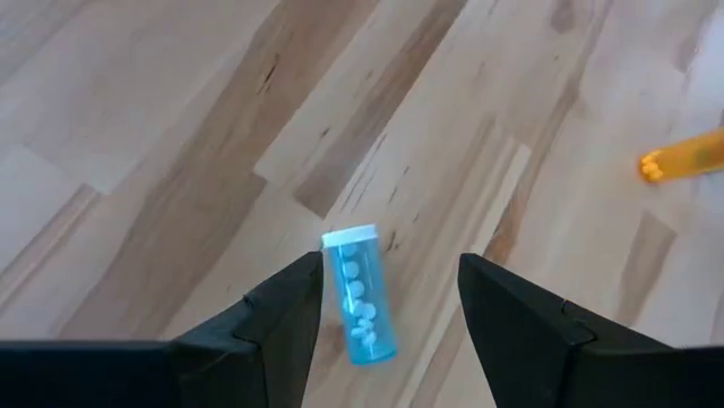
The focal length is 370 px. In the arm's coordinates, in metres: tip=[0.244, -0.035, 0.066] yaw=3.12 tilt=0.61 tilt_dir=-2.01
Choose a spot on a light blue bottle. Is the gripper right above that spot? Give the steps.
Light blue bottle: at (351, 244)
Spot straight below the gripper: (345, 275)
Offset right in the image ≈ 0.004 m
Offset up in the image ≈ 0.016 m
Image right, in the arm's axes = (cos(yaw), sin(yaw)) = (cos(3.12), sin(3.12)) = (-1.000, 0.022)
Image up, in the arm's axes = (-sin(yaw), cos(yaw)) = (-0.022, -1.000)
Move = offset right × image right + offset up × image up = 0.004 × (-1.000, 0.022) + 0.016 × (-0.022, -1.000) = (-0.004, -0.016) m
Goal = tip + move = (0.244, -0.035) + (-0.004, -0.016) = (0.240, -0.051) m
Length of the move = √((-0.004)² + (-0.016)²) = 0.016 m
Lined up (within 0.02 m)? 0.016 < 0.02, so yes
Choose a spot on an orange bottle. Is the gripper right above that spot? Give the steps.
Orange bottle: at (692, 158)
Spot straight below the gripper: (345, 275)
Offset right in the image ≈ 0.218 m
Offset up in the image ≈ 0.072 m
Image right, in the arm's axes = (cos(yaw), sin(yaw)) = (cos(3.12), sin(3.12)) = (-1.000, 0.022)
Image up, in the arm's axes = (-sin(yaw), cos(yaw)) = (-0.022, -1.000)
Move = offset right × image right + offset up × image up = 0.218 × (-1.000, 0.022) + 0.072 × (-0.022, -1.000) = (-0.220, -0.067) m
Goal = tip + move = (0.244, -0.035) + (-0.220, -0.067) = (0.024, -0.102) m
Length of the move = √((-0.220)² + (-0.067)²) = 0.230 m
Lined up (within 0.02 m)? 0.230 ≥ 0.02, so no
